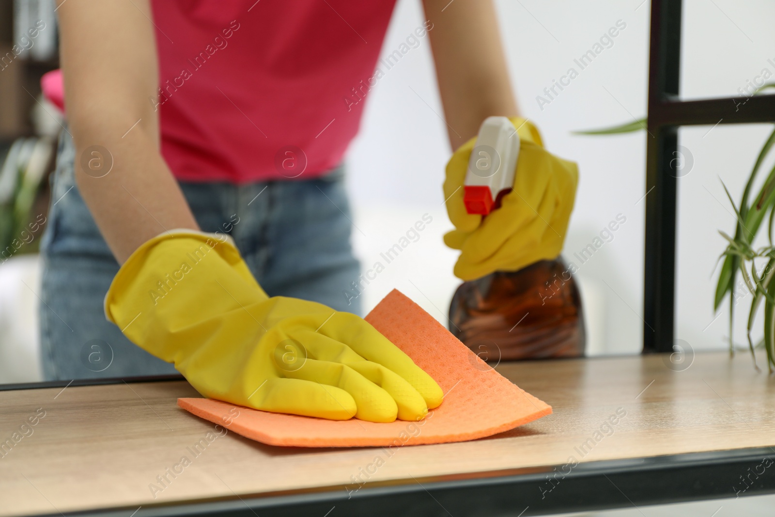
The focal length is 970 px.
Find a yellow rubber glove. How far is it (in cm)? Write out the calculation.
Pixel: (260, 337)
Edges: (116, 274), (435, 407)
Span in the image = √((435 − 116)² + (407 − 274)²) = 346 px
True span ≈ 22.2 cm
Distance = focal length × true span / span in the image = 970 × 22.2 / 346 = 62.2 cm
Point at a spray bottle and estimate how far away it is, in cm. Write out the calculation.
Pixel: (524, 291)
Edges: (482, 124), (529, 356)
Span in the image = √((529 − 482)² + (356 − 124)²) = 237 px
True span ≈ 19.5 cm
Distance = focal length × true span / span in the image = 970 × 19.5 / 237 = 79.8 cm
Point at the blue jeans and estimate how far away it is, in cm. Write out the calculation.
Pixel: (247, 213)
Edges: (42, 299), (349, 218)
Span in the image = √((349 − 42)² + (299 − 218)²) = 318 px
True span ≈ 32.2 cm
Distance = focal length × true span / span in the image = 970 × 32.2 / 318 = 98.2 cm
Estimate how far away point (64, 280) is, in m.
0.93
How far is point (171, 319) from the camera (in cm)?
65.5
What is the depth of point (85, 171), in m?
0.71
